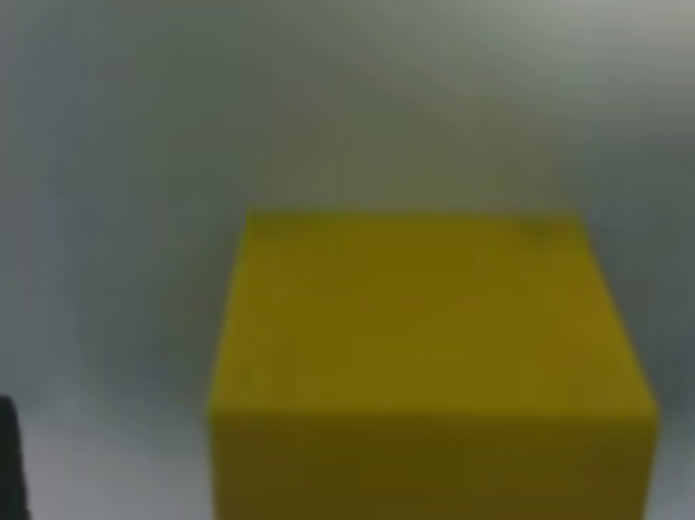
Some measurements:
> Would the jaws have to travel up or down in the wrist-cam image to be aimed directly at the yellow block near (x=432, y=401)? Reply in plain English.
Up.
